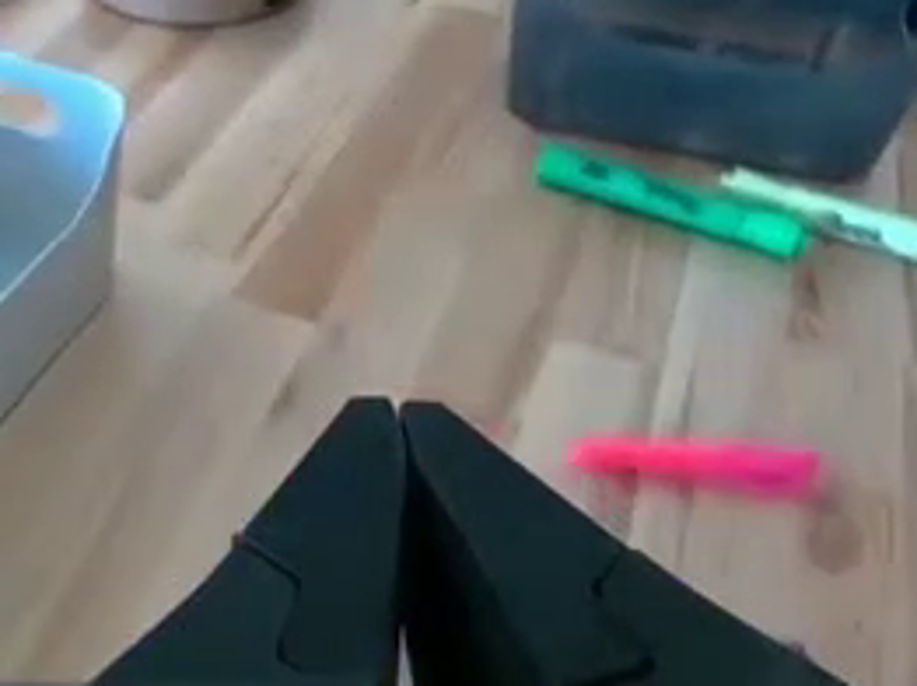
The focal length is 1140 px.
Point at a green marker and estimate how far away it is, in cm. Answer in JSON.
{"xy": [726, 218], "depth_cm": 49.5}
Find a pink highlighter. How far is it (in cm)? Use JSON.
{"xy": [771, 470], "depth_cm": 38.9}
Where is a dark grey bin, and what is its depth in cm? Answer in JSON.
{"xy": [733, 26], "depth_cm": 64.7}
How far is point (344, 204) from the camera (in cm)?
51.0
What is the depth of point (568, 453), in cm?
40.2
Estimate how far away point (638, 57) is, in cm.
52.1
